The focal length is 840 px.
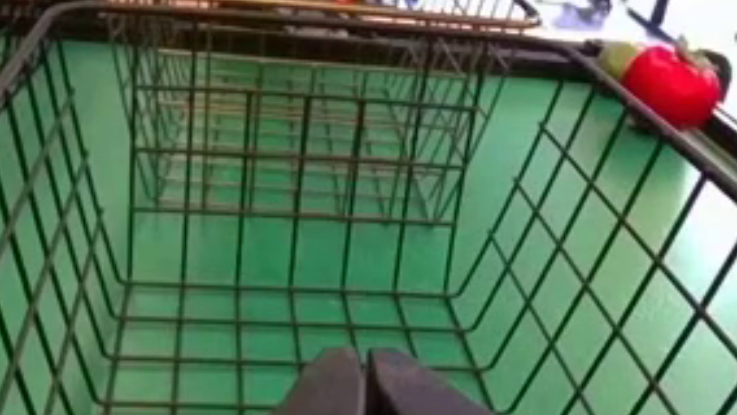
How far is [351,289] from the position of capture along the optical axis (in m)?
0.410

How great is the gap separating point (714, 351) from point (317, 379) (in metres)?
0.362

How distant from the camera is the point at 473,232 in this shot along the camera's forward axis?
0.484 metres

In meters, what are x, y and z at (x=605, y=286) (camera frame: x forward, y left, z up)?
(0.450, -0.123, -0.042)

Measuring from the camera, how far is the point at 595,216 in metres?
0.528

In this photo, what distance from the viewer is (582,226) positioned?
1.674ft

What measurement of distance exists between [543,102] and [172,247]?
39.7 cm

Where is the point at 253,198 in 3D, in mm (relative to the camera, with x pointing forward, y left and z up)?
(485, 68, 5)

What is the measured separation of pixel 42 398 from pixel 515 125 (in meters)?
0.440

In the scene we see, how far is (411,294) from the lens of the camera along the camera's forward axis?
41.5 centimetres

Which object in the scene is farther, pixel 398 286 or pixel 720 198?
pixel 720 198

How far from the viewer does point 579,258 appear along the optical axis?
47.5 cm

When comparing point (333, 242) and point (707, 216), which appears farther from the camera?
point (707, 216)

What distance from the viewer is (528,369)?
0.373m

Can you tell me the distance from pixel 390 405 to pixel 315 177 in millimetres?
437

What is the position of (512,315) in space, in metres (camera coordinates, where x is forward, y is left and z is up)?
(0.412, -0.068, -0.052)

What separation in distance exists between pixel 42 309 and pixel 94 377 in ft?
0.180

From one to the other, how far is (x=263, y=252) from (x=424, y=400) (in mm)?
348

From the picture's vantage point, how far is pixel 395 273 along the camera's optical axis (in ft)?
1.361

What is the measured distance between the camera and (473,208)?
1.682ft
